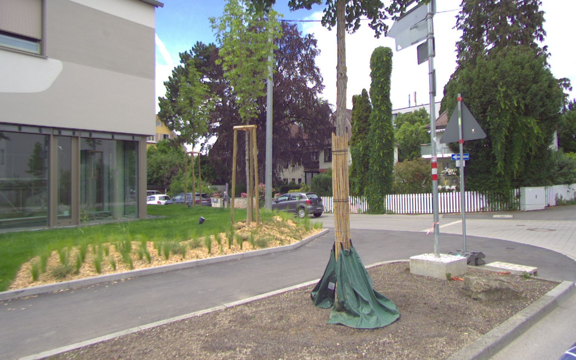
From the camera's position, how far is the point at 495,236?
10.5 m

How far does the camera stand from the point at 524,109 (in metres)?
17.2

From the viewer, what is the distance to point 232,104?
3476cm

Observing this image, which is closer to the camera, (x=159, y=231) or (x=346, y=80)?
(x=346, y=80)

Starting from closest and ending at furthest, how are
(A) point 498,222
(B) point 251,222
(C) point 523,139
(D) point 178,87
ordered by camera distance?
1. (B) point 251,222
2. (A) point 498,222
3. (D) point 178,87
4. (C) point 523,139

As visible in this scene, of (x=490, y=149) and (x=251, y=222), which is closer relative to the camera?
(x=251, y=222)

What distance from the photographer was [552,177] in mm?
19725

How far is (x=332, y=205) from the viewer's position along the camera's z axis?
75.9 ft

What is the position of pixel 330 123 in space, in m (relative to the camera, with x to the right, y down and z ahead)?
(4.50, -5.77, 39.42)

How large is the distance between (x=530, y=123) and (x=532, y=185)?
10.1 feet

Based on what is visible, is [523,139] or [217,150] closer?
[523,139]

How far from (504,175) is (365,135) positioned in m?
7.27

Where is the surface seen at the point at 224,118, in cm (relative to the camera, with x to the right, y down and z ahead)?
(-683, -634, 3935)

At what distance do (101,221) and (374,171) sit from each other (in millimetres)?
14464

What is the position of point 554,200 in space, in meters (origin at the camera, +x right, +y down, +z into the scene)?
(13.69, 0.98, 19.29)

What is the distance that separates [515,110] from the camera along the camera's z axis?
17.3 meters

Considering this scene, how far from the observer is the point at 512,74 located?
16.7 meters

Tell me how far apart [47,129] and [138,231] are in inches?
178

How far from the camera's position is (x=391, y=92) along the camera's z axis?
68.4ft

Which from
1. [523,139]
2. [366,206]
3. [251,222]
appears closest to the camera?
[251,222]

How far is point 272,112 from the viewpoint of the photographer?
1616cm

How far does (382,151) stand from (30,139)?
1638 centimetres

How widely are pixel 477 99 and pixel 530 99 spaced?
87.0 inches
